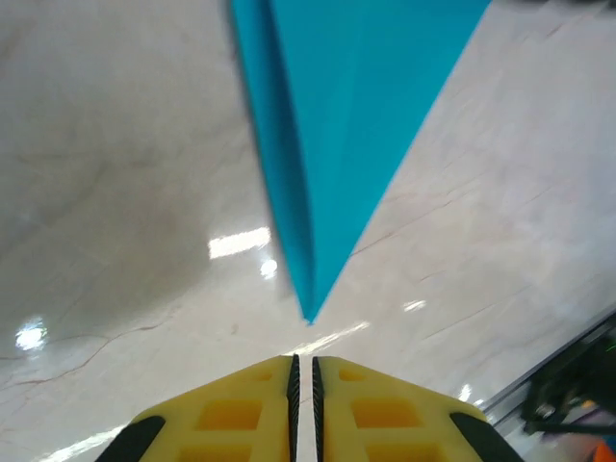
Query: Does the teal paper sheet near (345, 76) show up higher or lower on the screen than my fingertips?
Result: In the shot, the teal paper sheet near (345, 76) appears higher than the fingertips.
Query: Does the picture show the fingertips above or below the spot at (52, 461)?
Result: In the picture, the fingertips are above the spot at (52, 461).
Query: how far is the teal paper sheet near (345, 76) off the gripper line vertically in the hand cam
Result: 6.5 centimeters up in the tool frame.
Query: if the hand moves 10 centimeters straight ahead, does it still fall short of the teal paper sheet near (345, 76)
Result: No
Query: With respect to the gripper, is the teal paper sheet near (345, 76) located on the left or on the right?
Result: I'm going with right.
